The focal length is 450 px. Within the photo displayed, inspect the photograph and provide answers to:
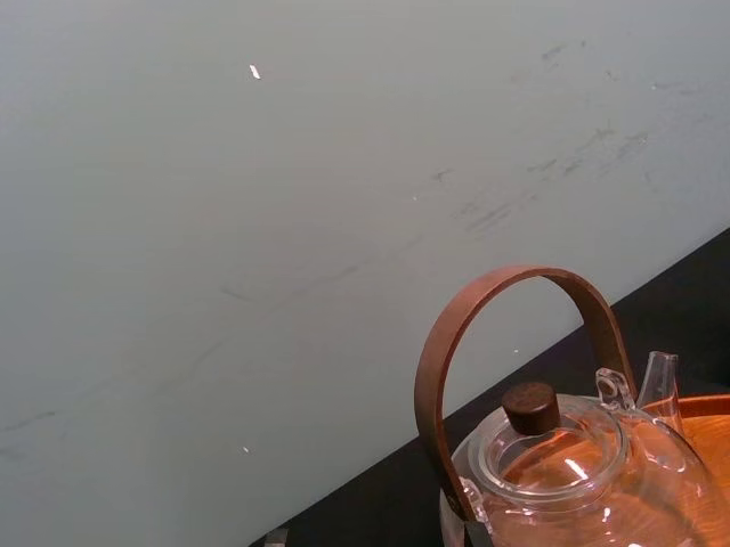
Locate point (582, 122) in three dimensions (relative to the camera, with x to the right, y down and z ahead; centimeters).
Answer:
(21.5, -15.3, 45.4)

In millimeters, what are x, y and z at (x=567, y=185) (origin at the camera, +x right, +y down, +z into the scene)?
(203, -91, 462)

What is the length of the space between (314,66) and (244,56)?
0.182ft

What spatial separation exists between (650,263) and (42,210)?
1.963ft

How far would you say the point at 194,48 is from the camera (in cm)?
34.8

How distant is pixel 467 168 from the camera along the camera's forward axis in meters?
0.43

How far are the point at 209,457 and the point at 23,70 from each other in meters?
0.34

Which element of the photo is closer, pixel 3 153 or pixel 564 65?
pixel 3 153

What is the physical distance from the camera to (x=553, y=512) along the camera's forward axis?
0.591 ft

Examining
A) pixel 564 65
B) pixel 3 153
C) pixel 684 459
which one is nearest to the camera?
pixel 684 459

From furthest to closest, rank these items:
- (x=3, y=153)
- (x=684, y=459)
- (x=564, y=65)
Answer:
(x=564, y=65), (x=3, y=153), (x=684, y=459)

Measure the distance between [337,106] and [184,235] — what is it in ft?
0.55

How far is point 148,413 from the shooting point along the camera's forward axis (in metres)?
0.39

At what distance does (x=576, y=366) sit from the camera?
43.5 cm

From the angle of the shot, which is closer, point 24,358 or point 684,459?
point 684,459

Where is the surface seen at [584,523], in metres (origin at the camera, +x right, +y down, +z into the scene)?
(0.085, 0.099, 0.177)

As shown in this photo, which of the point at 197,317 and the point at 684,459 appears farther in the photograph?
the point at 197,317

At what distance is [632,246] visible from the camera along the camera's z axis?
502mm

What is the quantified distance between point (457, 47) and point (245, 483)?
44.7 cm

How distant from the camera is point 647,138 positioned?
48.2 cm

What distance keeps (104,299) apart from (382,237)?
0.783 ft

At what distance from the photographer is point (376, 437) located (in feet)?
1.48

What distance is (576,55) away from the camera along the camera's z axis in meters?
0.44
